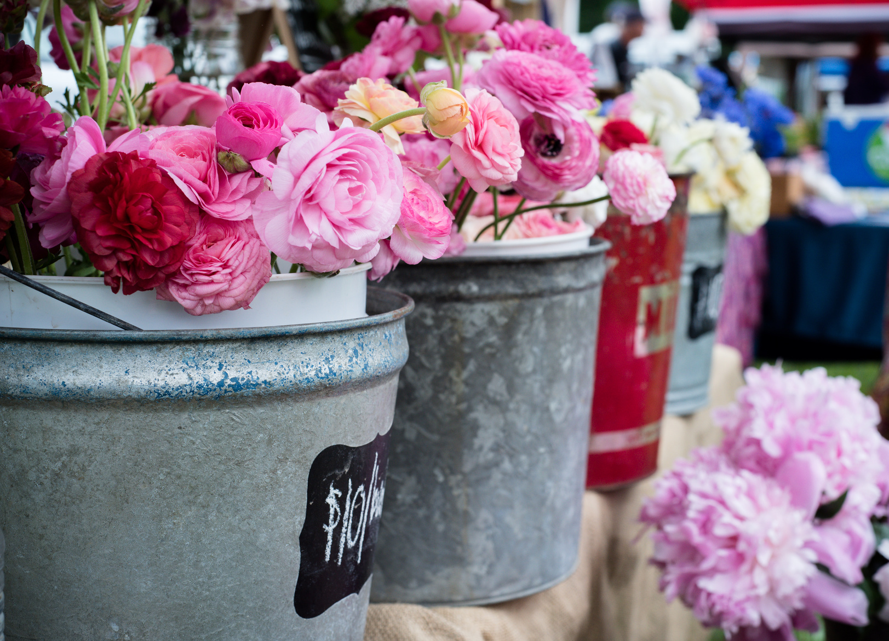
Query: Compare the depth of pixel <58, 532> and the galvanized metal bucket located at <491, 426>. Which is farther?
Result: the galvanized metal bucket located at <491, 426>
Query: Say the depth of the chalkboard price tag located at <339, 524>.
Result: approx. 79.8 cm
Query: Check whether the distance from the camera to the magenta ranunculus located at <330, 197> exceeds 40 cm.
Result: yep
